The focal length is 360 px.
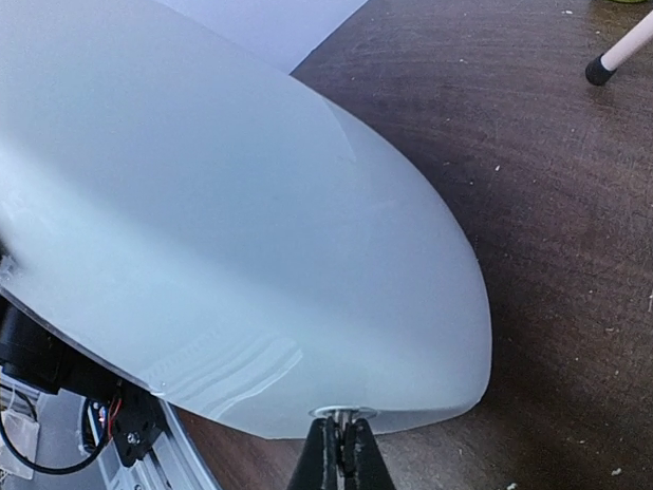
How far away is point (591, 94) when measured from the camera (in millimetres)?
203

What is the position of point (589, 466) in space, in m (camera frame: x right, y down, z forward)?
(0.117, 0.101, 0.109)

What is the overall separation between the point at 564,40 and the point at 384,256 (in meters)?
0.327

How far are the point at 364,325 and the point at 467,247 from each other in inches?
2.46

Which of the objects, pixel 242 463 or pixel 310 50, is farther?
pixel 310 50

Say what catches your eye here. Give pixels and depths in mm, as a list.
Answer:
- small metal key (341, 414): 89 mm

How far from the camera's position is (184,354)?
70 mm

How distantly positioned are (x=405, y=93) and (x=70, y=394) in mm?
544

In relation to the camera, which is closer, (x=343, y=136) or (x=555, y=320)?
(x=343, y=136)

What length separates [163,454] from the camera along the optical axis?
240mm

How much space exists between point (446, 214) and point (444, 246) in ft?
0.059

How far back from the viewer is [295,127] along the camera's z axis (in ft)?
0.247

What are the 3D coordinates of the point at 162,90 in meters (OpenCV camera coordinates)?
(-0.029, -0.027, 0.055)

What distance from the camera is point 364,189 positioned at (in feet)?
0.270

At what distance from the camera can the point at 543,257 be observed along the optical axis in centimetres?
17.4

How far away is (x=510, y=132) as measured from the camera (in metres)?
0.229

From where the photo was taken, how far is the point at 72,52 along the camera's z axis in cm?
4.5
